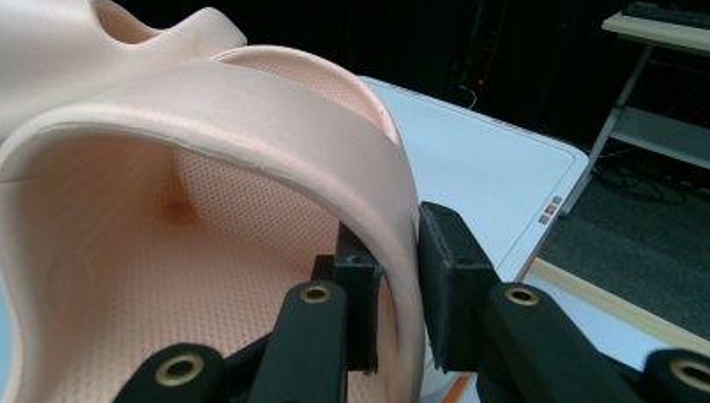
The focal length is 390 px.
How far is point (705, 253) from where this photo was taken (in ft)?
4.865

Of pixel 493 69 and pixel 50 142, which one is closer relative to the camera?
pixel 50 142

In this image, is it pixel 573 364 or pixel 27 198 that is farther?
pixel 27 198

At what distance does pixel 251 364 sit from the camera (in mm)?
65

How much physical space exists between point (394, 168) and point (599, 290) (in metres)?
0.443

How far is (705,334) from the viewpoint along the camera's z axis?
47.26 inches

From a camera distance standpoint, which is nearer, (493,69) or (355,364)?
(355,364)

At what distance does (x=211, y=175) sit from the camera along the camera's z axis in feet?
0.594

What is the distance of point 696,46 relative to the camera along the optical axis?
116.4 centimetres

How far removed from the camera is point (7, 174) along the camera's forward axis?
8.4cm

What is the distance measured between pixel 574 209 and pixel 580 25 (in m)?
0.752

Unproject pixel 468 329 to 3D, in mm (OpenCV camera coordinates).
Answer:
(22, 25, 74)

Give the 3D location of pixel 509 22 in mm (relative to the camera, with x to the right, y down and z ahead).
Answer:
(676, -783, 1668)

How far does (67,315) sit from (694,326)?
1.668 metres

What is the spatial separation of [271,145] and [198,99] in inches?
0.86

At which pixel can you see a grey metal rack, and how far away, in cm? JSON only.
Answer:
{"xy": [672, 136], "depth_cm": 156.2}

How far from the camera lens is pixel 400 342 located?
85 millimetres

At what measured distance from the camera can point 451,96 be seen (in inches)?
75.40
